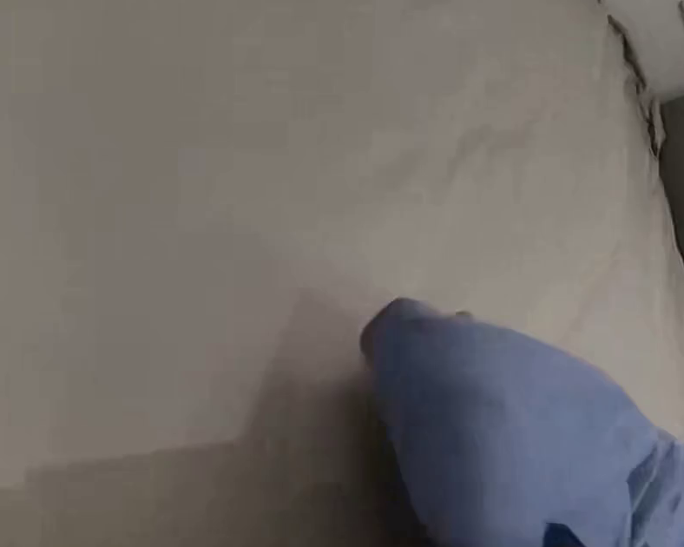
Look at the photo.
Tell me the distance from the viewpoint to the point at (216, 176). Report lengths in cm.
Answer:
13.5cm.
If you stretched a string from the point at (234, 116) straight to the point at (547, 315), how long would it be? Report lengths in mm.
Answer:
222mm.
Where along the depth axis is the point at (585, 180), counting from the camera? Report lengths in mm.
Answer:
425mm.
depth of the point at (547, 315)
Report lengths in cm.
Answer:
28.2cm.
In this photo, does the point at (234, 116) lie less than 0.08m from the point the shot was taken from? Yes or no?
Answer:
No.
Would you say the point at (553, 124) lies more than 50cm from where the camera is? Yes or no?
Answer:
No.
